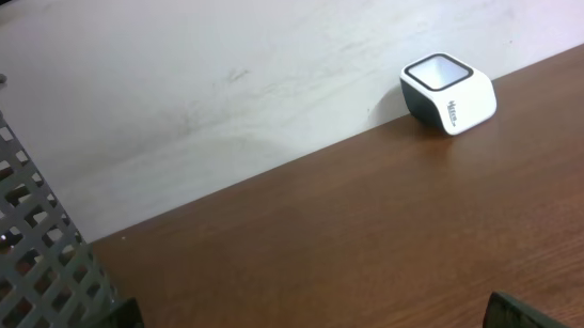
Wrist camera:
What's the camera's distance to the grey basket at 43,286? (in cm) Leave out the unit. 30
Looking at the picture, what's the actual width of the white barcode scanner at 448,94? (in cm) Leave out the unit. 12
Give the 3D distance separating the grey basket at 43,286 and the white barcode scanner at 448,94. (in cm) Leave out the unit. 51
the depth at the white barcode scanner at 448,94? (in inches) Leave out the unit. 19
